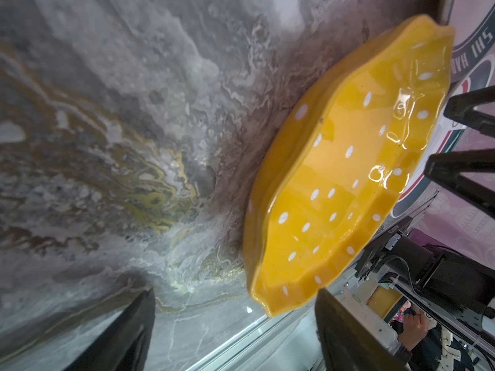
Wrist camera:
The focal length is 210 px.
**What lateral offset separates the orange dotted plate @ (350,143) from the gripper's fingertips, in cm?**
7.2 centimetres right, roughly.

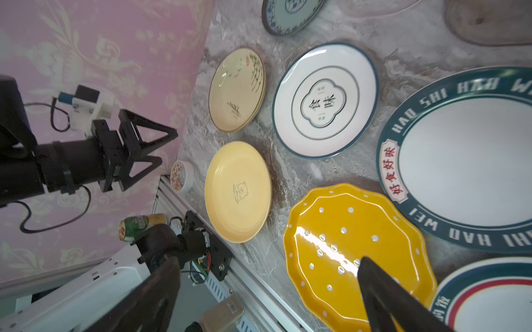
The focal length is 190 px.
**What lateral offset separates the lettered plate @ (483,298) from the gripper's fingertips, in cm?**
23.2 centimetres right, roughly.

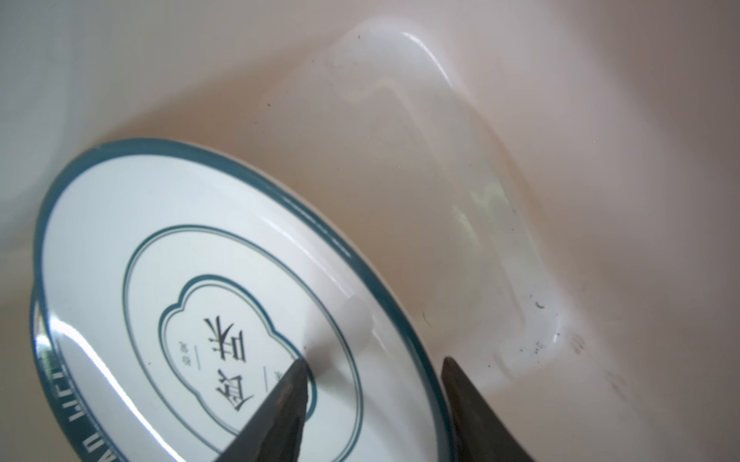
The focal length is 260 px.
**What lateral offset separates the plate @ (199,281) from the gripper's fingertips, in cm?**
6.9 centimetres left, roughly.

